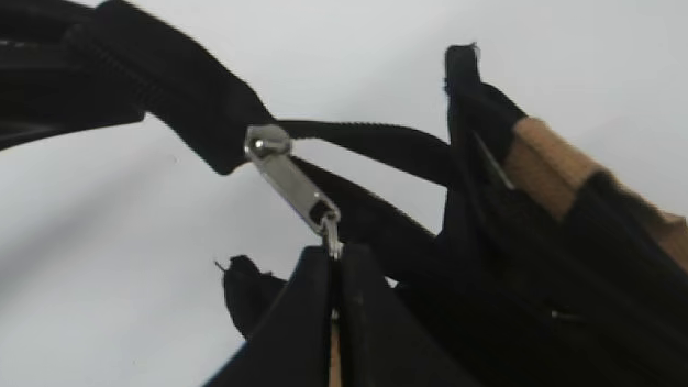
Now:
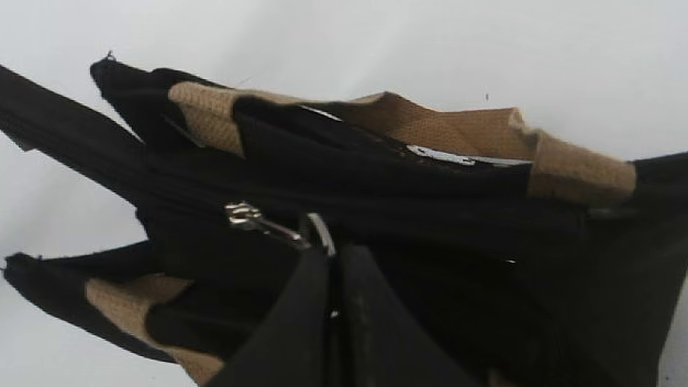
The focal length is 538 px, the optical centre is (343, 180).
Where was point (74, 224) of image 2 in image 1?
[176, 214]
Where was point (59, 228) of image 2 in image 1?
[159, 212]
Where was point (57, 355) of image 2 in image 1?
[113, 361]
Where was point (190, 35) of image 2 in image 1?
[368, 52]
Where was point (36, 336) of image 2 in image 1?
[94, 329]
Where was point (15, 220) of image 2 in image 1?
[110, 187]
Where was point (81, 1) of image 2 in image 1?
out of view
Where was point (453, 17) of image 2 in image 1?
out of view
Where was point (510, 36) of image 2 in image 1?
out of view
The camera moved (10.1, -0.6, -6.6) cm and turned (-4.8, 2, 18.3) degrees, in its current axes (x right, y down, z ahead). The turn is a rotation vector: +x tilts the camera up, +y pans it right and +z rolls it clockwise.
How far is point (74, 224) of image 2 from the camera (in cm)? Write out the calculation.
In image 1: (176, 214)
Lens distortion: small
With the camera's turn undone = (176, 214) rotated by (4.8, -2, -18.3) degrees = (169, 224)
Disparity in x = 169 - 74 = 95 px
Pixels from centre = 169 - 343 = -174 px
Depth = (focal length · move right - pixels from centre · move ahead) / disparity = (538 · 10.1 - (-174) · (-6.6)) / 95 = (5433.8 - 1148.4) / 95 = 4285.4 / 95 = 45.1 cm
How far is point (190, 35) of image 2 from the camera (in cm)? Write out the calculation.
In image 1: (368, 52)
Lens distortion: small
With the camera's turn undone = (368, 52) rotated by (4.8, -2, -18.3) degrees = (300, 6)
Disparity in x = 300 - 190 = 110 px
Pixels from centre = 300 - 343 = -43 px
Depth = (focal length · move right - pixels from centre · move ahead) / disparity = (538 · 10.1 - (-43) · (-6.6)) / 110 = (5433.8 - 283.8) / 110 = 5150 / 110 = 46.8 cm
